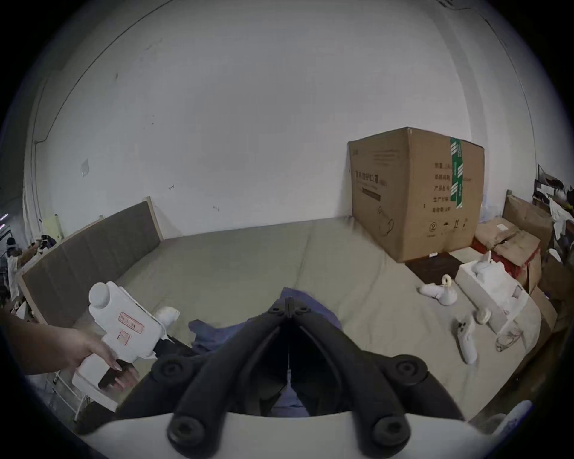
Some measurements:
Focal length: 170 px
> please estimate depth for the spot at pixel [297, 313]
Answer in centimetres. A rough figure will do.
~9 centimetres
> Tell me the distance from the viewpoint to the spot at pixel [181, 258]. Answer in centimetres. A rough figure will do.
~83 centimetres
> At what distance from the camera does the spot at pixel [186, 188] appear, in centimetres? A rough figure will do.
~106 centimetres
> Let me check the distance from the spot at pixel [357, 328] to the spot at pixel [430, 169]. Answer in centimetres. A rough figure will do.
~56 centimetres
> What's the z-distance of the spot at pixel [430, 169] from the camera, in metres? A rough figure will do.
~0.42 metres
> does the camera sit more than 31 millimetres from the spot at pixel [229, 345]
yes
